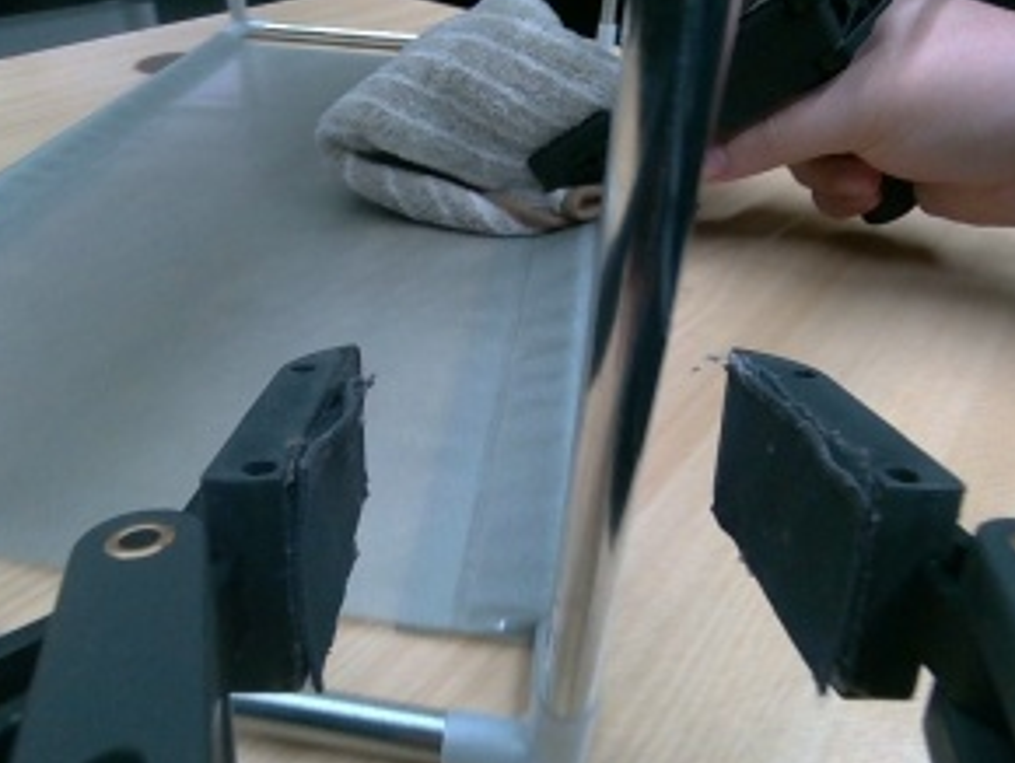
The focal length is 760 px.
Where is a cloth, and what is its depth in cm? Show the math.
Position in the image: (435, 127)
Endpoints: (399, 210), (606, 49)
Apparent size = sqrt((606 - 399)^2 + (210 - 49)^2) = 262 px
Real size ≈ 10.7 cm
Distance from the camera = focal length * real size / apparent size = 760 * 10.7 / 262 = 31.0 cm
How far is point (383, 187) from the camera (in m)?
0.324
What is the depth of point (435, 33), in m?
0.320
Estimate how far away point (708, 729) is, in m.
0.161
